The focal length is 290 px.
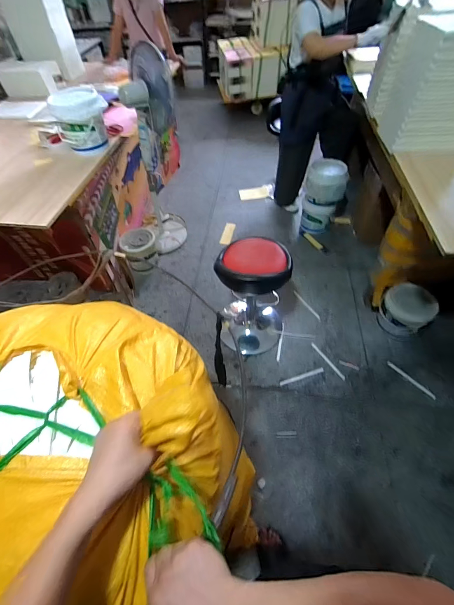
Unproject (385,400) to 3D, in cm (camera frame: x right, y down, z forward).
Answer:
(80.1, 49.5, 154.0)

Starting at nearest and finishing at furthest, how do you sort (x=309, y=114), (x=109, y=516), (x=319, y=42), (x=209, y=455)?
(x=109, y=516) < (x=209, y=455) < (x=319, y=42) < (x=309, y=114)

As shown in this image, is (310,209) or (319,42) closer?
(319,42)

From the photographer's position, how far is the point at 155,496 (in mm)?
440

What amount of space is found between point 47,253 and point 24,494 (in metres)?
1.65

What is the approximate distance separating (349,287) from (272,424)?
1006mm

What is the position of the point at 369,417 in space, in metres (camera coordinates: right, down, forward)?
(0.690, 0.563, 1.477)

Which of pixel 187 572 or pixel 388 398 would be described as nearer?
pixel 187 572

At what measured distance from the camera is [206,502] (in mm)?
515

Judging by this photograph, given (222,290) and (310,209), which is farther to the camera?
(310,209)

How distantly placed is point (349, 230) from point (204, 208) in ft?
3.71

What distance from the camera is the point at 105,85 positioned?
80.27 inches

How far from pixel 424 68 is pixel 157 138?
5.383 feet

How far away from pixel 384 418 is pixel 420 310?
589mm

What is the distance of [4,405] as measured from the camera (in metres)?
0.47

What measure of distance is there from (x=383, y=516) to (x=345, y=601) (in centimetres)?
111.2

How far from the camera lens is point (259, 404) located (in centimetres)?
152.5

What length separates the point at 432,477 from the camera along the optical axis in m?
1.32

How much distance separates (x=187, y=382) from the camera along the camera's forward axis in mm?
378

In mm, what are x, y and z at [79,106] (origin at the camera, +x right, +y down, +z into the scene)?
(-702, -933, 1363)

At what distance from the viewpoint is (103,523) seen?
0.40 metres

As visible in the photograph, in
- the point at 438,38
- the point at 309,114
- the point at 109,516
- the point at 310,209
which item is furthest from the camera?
the point at 310,209

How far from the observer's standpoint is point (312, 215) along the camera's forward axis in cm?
219.6
